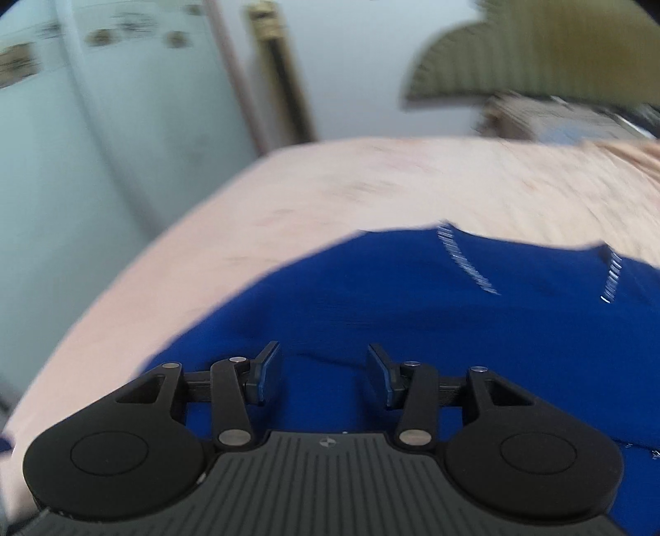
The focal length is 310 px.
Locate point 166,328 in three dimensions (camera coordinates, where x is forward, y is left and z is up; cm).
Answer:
(31.4, 18.0, -5.9)

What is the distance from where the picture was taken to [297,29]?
1.018m

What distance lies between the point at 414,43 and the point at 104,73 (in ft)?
3.726

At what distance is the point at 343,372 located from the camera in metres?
0.214

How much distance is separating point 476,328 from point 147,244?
3.113 feet

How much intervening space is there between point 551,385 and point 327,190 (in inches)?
15.89

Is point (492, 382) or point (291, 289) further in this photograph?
point (291, 289)

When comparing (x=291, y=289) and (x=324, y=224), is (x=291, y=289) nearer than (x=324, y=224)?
Yes

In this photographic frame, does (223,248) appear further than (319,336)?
Yes

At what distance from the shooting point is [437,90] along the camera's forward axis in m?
1.042

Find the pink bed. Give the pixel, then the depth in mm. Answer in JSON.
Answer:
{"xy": [412, 185], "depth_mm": 423}

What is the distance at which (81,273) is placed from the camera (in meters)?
0.643

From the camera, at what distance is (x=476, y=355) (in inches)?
7.68

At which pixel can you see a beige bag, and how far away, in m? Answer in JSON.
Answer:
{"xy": [556, 115], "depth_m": 0.686}

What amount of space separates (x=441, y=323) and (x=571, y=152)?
504mm

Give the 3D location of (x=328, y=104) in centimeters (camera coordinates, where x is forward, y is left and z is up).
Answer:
(123.3, -1.0, 77.3)

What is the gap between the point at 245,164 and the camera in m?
1.335

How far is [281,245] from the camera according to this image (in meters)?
0.382

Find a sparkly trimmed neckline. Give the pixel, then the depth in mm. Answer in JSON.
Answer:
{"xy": [466, 264], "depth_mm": 272}

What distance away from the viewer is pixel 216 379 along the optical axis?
0.271ft
